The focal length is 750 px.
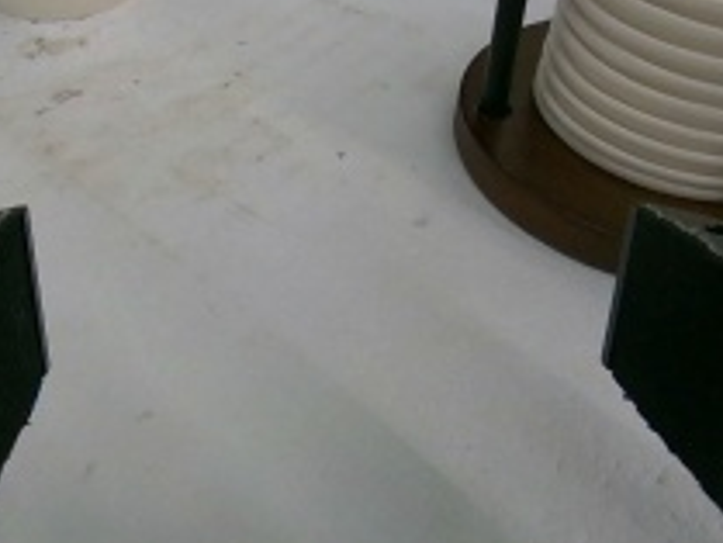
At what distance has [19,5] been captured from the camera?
0.24 metres

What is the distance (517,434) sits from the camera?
0.14 metres

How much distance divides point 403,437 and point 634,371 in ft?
0.16

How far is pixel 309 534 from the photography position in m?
0.13

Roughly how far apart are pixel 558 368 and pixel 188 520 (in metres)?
0.08

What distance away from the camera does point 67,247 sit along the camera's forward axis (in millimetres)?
169

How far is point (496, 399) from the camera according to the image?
5.88 inches

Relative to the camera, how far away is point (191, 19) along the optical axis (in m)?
0.25

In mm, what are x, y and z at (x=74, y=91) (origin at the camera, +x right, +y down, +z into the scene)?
(-84, -53, 214)

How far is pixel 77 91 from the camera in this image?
0.21m

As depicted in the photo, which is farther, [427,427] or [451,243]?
[451,243]

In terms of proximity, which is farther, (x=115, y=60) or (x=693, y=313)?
(x=115, y=60)

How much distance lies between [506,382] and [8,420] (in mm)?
96

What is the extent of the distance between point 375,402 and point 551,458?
3.3 cm

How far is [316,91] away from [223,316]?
9.0 centimetres

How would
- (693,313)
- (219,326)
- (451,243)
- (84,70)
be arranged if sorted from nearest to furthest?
(693,313), (219,326), (451,243), (84,70)

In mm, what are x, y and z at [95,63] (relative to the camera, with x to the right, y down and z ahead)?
(-82, -64, 224)

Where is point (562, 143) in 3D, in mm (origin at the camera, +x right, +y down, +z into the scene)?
(48, -31, 190)

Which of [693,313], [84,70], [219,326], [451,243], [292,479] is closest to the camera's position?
[693,313]

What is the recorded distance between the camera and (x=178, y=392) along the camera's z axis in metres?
0.14

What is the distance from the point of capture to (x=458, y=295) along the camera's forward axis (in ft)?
0.55

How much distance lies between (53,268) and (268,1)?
138mm
